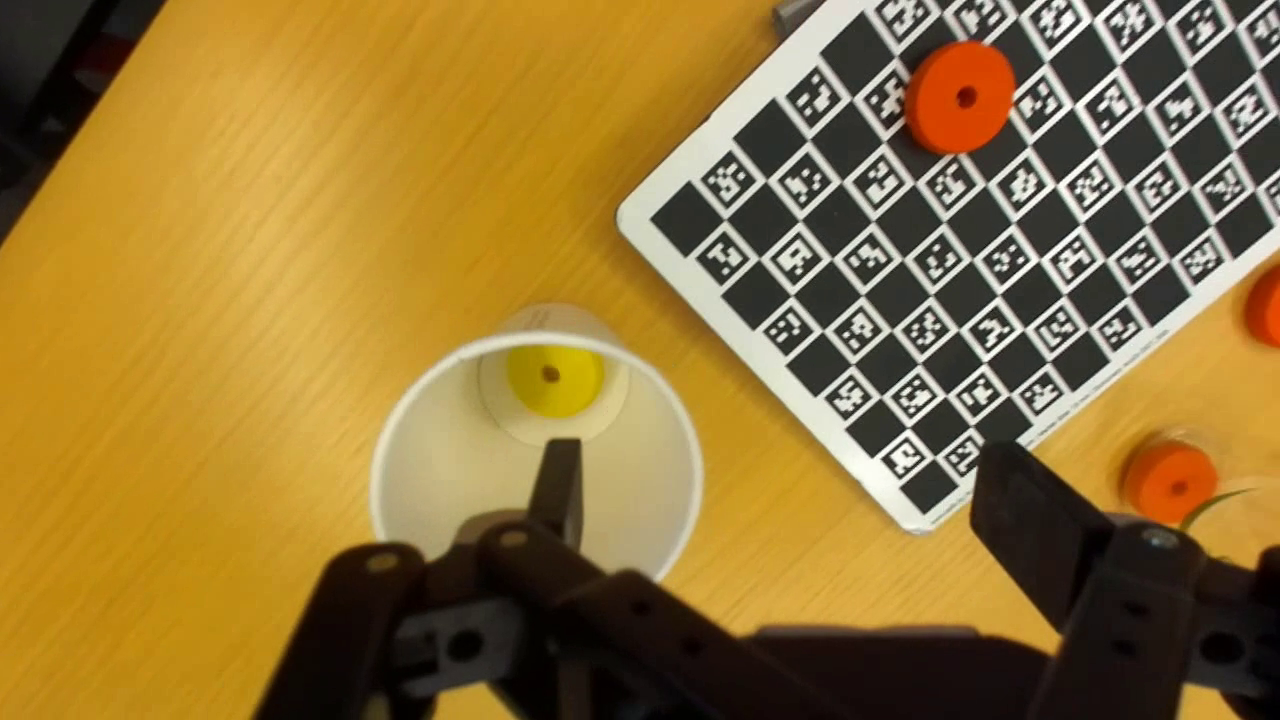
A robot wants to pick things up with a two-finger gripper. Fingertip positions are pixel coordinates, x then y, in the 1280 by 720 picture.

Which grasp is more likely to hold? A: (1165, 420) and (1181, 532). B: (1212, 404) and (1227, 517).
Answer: A

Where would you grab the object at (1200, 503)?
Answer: [[1147, 529], [1200, 419]]

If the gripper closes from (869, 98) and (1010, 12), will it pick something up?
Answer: No

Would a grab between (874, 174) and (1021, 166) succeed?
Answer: No

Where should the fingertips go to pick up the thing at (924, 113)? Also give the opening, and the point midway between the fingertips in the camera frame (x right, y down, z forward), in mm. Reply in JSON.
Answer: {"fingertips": [[940, 183], [965, 8]], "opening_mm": 58, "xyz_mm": [109, -94, 259]}

